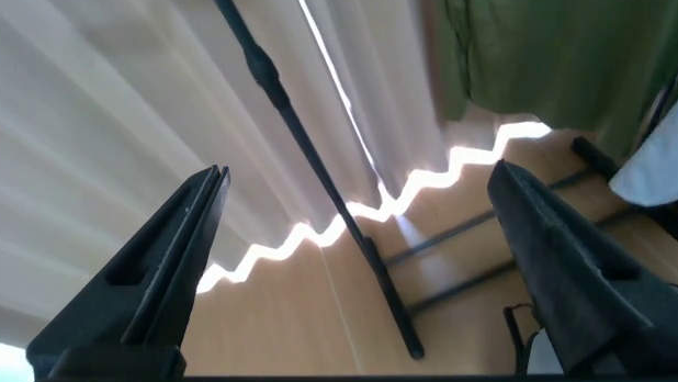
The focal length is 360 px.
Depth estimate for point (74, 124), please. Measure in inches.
The camera is 27.9in from point (74, 124).
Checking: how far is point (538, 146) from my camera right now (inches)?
Roughly 46.5in from the viewpoint.
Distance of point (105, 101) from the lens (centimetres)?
Estimated at 69.0cm.
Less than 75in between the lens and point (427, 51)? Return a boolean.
True
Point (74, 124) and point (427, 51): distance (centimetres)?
Just about 76.6cm.
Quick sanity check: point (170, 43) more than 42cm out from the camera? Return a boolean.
True
